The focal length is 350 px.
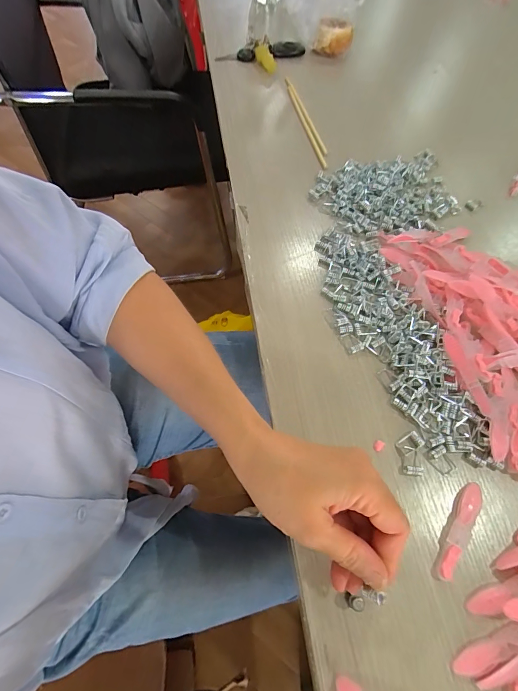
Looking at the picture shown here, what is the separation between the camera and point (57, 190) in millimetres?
250

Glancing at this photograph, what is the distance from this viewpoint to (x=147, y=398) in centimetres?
38.5

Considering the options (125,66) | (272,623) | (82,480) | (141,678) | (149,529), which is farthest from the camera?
(125,66)

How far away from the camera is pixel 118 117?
912 mm

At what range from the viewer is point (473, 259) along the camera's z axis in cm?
36.5

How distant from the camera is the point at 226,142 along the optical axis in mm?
487

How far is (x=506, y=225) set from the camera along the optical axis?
1584mm

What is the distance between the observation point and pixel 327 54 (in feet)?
1.874

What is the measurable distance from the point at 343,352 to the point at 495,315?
158 millimetres

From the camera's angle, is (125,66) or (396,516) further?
(125,66)

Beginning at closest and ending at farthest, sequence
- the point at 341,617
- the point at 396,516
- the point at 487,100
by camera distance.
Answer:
1. the point at 396,516
2. the point at 341,617
3. the point at 487,100

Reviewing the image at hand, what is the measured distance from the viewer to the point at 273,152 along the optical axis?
47.3 centimetres

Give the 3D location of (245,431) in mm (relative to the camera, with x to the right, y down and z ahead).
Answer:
(-9, 56, 227)

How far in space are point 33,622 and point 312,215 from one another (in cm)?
43.1

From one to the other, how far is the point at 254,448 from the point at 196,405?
0.184 ft

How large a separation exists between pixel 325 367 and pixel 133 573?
1.049 feet

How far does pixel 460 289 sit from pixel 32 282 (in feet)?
1.230

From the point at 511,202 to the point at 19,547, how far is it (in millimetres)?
1896

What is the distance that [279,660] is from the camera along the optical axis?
0.772 metres

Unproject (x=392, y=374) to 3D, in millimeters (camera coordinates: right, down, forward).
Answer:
(126, 27, 324)

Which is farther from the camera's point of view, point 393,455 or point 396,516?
point 393,455

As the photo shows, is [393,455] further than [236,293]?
No

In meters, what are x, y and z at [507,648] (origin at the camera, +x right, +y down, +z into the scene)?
(0.168, 0.205, 0.234)
